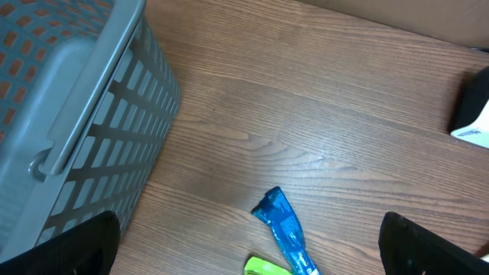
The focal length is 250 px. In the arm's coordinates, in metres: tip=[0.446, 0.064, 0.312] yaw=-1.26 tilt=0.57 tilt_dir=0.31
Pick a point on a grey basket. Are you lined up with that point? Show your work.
Grey basket: at (90, 92)
Going straight down, the gripper lands at: (244, 181)
Error right in the picture ≈ -0.094 m
Error up in the picture ≈ 0.066 m
Picture right, in the arm's axes = (cos(yaw), sin(yaw)) = (cos(-1.26), sin(-1.26)) = (0.306, -0.952)
Picture up, in the arm's axes = (-sin(yaw), cos(yaw)) = (0.952, 0.306)
Move = error right × picture right + error up × picture up = -0.094 × (0.306, -0.952) + 0.066 × (0.952, 0.306) = (0.034, 0.110) m
Goal = tip + move = (0.446, 0.064) + (0.034, 0.110) = (0.480, 0.174) m
Distance to move = √(0.034² + 0.110²) = 0.115 m
Lined up (within 0.02 m)? 0.115 ≥ 0.02, so no
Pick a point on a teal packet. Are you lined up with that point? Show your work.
Teal packet: at (273, 211)
Going straight down, the gripper lands at: (244, 181)
Error right in the picture ≈ 0.046 m
Error up in the picture ≈ -0.044 m
Picture right, in the arm's axes = (cos(yaw), sin(yaw)) = (cos(-1.26), sin(-1.26)) = (0.306, -0.952)
Picture up, in the arm's axes = (-sin(yaw), cos(yaw)) = (0.952, 0.306)
Move = error right × picture right + error up × picture up = 0.046 × (0.306, -0.952) + (-0.044) × (0.952, 0.306) = (-0.028, -0.057) m
Goal = tip + move = (0.446, 0.064) + (-0.028, -0.057) = (0.418, 0.007) m
Distance to move = √((-0.028)² + (-0.057)²) = 0.064 m
Lined up (within 0.02 m)? 0.064 ≥ 0.02, so no
